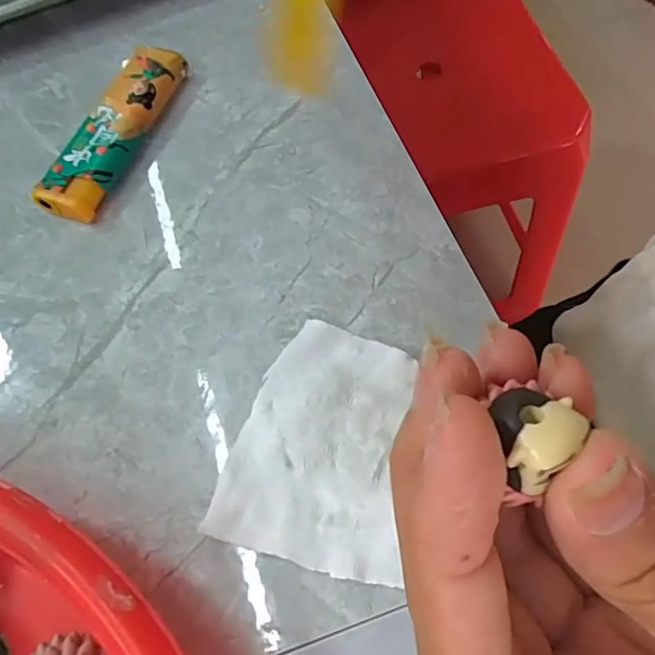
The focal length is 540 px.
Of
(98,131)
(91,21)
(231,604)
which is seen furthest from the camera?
(91,21)

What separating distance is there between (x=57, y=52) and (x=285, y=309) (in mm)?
162

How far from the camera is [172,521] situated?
0.15 m

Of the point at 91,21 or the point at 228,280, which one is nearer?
the point at 228,280

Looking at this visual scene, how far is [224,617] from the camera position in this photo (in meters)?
0.14

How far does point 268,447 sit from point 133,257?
8.2 cm

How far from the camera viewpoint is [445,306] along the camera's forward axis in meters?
0.17

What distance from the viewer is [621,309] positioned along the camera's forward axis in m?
0.32

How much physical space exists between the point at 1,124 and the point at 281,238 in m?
0.13

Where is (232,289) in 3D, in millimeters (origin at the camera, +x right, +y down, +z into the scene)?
(-31, -12, 176)

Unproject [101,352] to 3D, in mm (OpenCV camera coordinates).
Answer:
(-71, 8, 169)

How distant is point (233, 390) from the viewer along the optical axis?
161 millimetres

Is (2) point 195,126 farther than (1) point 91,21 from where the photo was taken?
No

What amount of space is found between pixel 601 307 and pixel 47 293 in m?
0.30

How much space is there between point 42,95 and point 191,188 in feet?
0.28

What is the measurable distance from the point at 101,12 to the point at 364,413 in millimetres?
213

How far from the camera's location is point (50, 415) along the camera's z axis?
162 millimetres

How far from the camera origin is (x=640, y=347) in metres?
0.29

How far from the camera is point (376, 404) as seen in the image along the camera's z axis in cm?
15.4

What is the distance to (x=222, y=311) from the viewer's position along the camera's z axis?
0.565 ft

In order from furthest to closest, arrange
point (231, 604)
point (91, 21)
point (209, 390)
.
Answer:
point (91, 21) → point (209, 390) → point (231, 604)

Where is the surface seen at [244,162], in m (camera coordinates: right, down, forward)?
(-0.030, -0.060, 0.198)

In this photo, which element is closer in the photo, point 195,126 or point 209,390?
point 209,390
